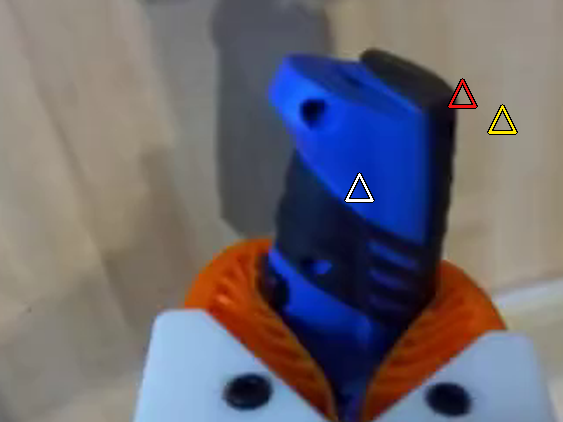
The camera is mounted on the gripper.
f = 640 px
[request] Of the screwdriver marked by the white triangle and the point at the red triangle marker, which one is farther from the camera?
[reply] The point at the red triangle marker
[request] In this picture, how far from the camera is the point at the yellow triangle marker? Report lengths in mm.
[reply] About 361 millimetres
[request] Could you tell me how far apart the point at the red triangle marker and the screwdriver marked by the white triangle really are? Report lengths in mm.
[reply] About 213 millimetres
